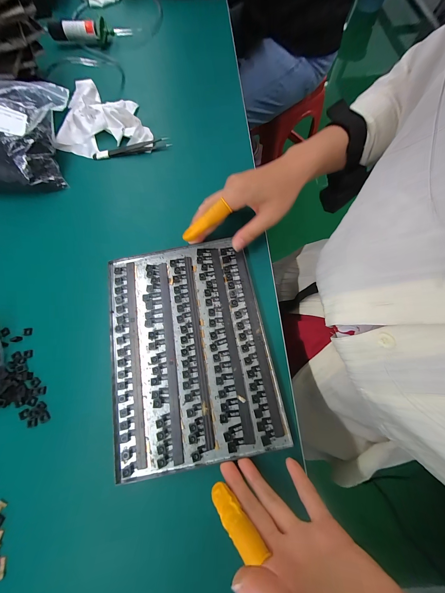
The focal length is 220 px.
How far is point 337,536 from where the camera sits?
0.164 metres

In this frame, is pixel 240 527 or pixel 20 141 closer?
pixel 240 527

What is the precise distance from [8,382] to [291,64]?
1.009 meters

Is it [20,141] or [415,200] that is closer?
[415,200]

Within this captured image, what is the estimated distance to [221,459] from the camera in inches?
8.72

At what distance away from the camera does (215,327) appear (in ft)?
0.866

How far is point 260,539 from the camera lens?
0.528ft

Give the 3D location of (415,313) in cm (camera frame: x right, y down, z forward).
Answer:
(13.0, 1.2, 14.7)

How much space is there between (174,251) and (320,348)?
22.8 centimetres

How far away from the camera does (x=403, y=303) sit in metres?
0.153

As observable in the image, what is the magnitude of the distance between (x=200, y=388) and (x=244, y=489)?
3.77 inches

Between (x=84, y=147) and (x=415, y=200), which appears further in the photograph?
(x=84, y=147)

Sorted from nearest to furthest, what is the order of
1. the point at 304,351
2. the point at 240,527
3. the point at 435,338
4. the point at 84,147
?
the point at 435,338 → the point at 240,527 → the point at 304,351 → the point at 84,147

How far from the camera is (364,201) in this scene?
203 millimetres

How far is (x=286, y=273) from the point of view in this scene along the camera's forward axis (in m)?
0.370

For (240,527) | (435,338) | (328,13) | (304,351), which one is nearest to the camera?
(435,338)

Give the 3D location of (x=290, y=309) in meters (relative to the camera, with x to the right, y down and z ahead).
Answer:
(0.102, 0.019, 0.331)

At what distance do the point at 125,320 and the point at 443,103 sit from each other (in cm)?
33.5

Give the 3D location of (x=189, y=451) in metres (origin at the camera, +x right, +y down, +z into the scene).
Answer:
(-0.034, 0.159, 0.226)

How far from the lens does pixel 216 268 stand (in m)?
0.288

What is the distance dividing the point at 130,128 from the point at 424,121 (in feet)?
1.258

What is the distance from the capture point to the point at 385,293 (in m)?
0.163

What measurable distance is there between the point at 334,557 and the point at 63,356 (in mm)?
394
